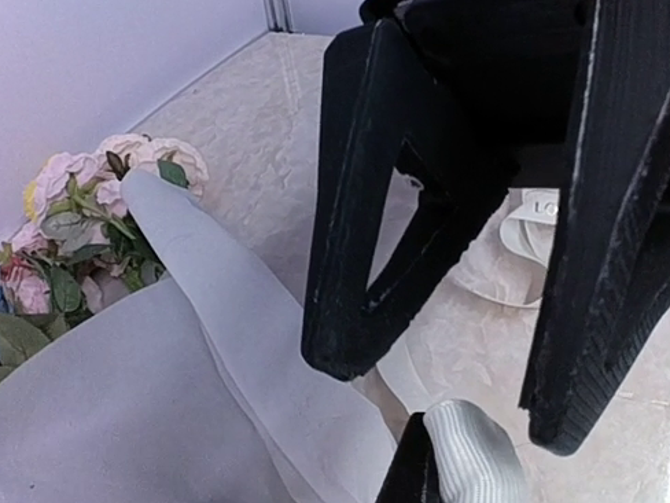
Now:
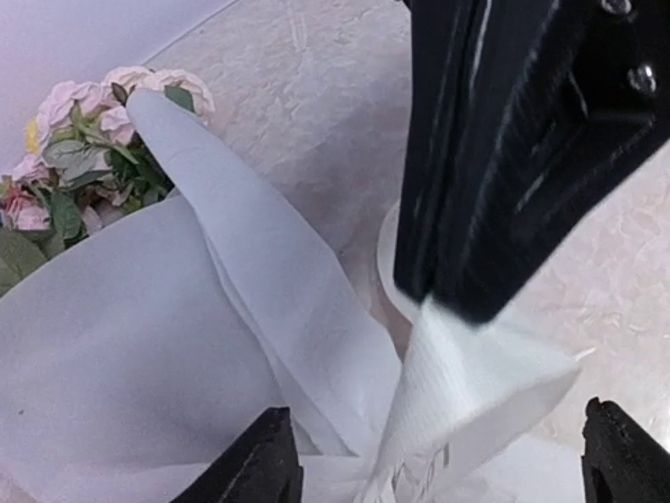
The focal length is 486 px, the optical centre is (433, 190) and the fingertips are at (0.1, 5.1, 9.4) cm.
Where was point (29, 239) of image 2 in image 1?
[32, 324]
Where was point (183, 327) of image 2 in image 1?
[183, 409]
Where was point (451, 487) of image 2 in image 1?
out of view
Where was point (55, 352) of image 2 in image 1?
[64, 430]
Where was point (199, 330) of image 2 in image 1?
[198, 412]
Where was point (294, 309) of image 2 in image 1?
[289, 397]
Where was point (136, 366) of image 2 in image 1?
[140, 445]
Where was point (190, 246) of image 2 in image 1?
[186, 330]
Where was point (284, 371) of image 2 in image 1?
[281, 457]
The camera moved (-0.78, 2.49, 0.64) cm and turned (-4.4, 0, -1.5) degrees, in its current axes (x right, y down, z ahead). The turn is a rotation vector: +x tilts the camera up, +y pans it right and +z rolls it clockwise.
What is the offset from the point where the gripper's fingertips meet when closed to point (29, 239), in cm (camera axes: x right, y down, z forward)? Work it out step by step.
Match in image 1: (32, 324)
Lens distortion: too large to triangulate
Estimated depth ~ 19.0 cm
Right of the camera ~ -21.0 cm
Down from the camera ~ 2.6 cm
Offset = (right, down, depth) - fingertips = (-21.0, 2.6, 19.0) - (0.1, 5.1, 9.4) = (-21.1, -2.5, 9.6) cm
Would closing now pinch that exact spot? no
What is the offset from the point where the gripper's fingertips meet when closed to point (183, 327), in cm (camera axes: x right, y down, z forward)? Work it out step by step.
Match in image 1: (183, 409)
Lens distortion: too large to triangulate
Estimated depth ~ 20.7 cm
Right of the camera ~ -12.1 cm
Down from the camera ~ 6.6 cm
Offset = (right, down, depth) - fingertips = (-12.1, 6.6, 20.7) - (0.1, 5.1, 9.4) = (-12.2, 1.5, 11.3) cm
Would closing now pinch that exact spot? no
